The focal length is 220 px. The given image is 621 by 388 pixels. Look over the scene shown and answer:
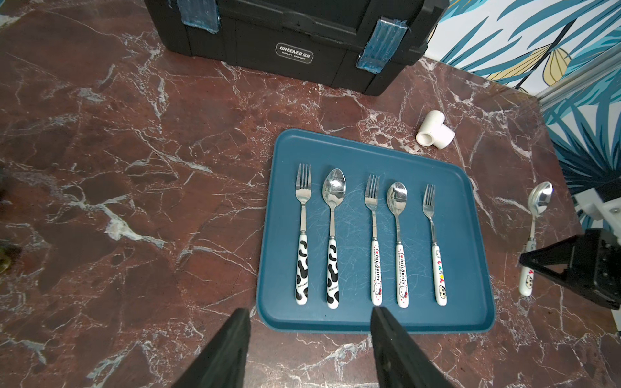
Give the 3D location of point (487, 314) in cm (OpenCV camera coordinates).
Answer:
(28.9, 18.6, 35.3)

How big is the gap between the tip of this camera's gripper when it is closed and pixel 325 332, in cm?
21.0

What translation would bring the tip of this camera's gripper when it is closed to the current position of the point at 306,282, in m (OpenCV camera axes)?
(-0.005, 0.058, 0.185)

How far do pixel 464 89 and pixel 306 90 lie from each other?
41.5 centimetres

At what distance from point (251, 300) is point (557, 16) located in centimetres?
81.1

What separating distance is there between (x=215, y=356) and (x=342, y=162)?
32.5 centimetres

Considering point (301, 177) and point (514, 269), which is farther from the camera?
point (514, 269)

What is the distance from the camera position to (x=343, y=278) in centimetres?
30.6

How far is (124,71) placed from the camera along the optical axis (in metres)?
0.315

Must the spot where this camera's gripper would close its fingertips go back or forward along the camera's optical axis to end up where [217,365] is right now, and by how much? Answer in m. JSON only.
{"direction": "back", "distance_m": 0.031}

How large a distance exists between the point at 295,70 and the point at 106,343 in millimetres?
419

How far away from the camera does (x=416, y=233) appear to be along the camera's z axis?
1.188ft

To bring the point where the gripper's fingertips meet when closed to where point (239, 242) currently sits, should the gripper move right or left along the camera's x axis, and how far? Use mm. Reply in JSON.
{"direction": "left", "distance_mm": 94}

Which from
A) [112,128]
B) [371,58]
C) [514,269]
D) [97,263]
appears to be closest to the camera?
[97,263]

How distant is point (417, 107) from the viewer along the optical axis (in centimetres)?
46.7

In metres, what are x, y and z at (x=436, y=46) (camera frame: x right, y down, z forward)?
(0.317, -0.344, 0.544)

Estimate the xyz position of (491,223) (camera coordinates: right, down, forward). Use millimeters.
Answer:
(356, 56, 425)

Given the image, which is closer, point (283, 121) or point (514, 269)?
point (283, 121)

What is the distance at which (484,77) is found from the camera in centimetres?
60.9

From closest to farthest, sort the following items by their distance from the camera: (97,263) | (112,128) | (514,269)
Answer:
(97,263)
(112,128)
(514,269)

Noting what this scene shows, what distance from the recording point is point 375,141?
408mm

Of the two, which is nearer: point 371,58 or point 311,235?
point 311,235

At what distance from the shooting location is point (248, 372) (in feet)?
0.814

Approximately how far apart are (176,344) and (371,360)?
241 mm

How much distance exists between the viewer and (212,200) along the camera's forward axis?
295 millimetres

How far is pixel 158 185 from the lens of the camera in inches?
11.11

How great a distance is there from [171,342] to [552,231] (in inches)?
28.22
